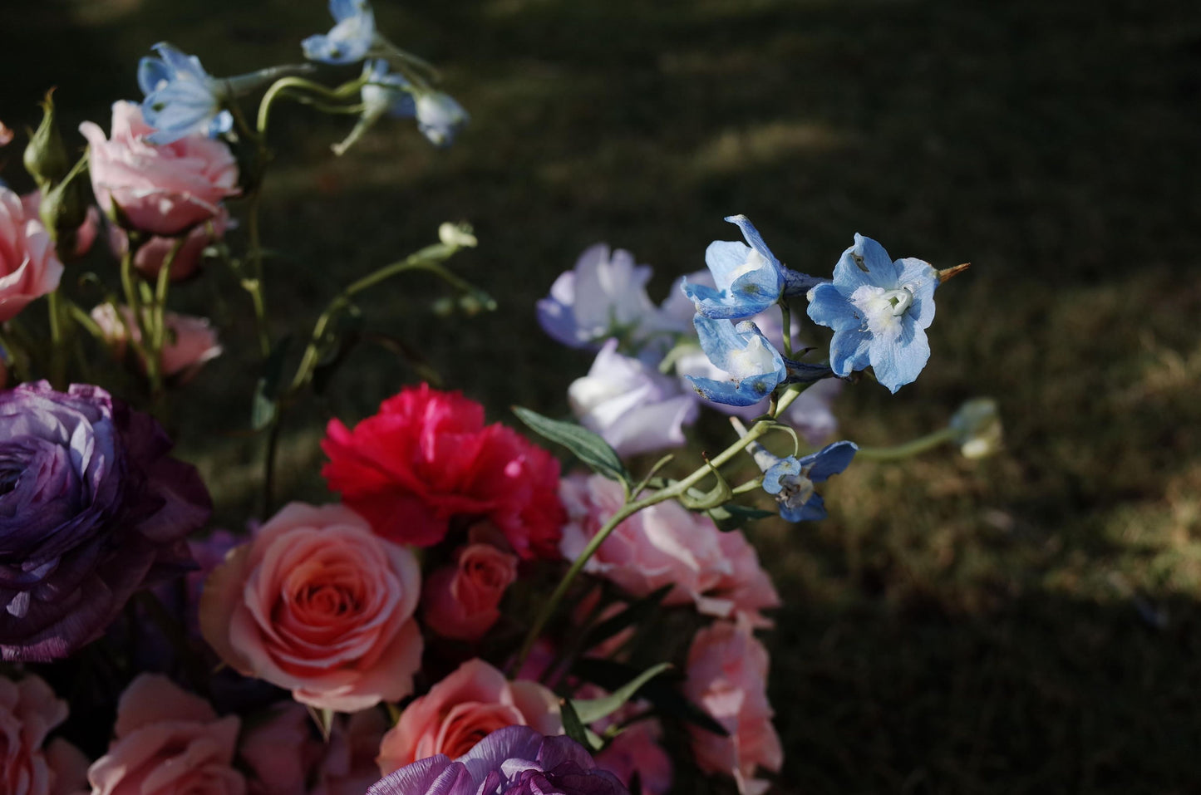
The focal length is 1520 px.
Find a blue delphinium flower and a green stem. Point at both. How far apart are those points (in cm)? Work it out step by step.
Blue delphinium flower: at (877, 312), depth ≈ 32.2 cm
Green stem: at (908, 447), depth ≈ 46.7 cm
Offset across the image ≈ 4.9 cm
Depth offset = 46.7 - 32.2 = 14.5 cm
Straight-line distance = √(offset across the image² + depth offset²) = √(4.9² + 14.5²) = 15.3 cm
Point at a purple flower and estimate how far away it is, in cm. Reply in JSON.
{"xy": [631, 404], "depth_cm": 43.9}
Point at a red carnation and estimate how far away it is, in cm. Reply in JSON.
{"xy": [443, 473], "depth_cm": 40.6}
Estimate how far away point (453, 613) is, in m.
0.412
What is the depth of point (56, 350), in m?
0.415
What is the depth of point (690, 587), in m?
0.431
